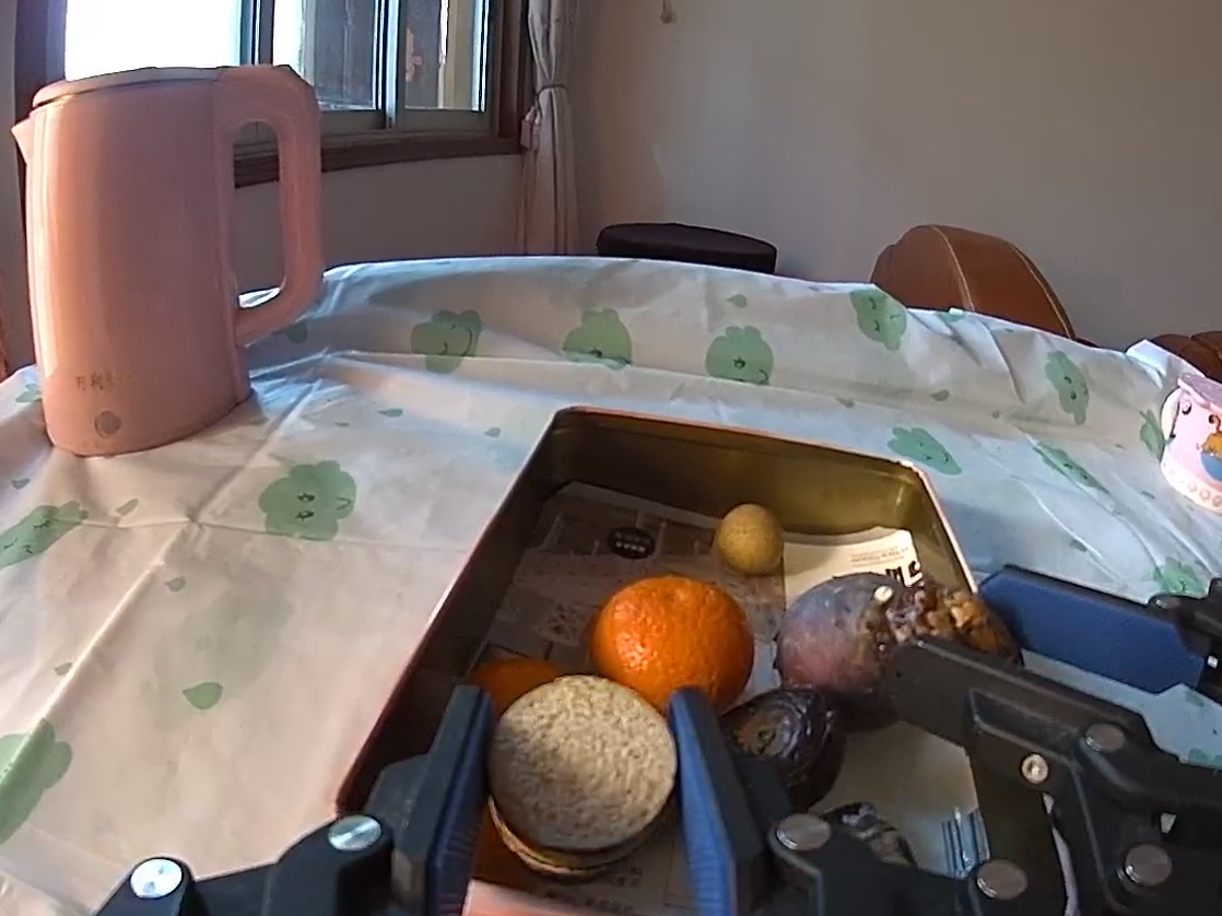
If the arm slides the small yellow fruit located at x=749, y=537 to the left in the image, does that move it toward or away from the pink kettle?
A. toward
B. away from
A.

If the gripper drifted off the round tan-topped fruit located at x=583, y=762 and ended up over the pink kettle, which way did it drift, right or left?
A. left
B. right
A.

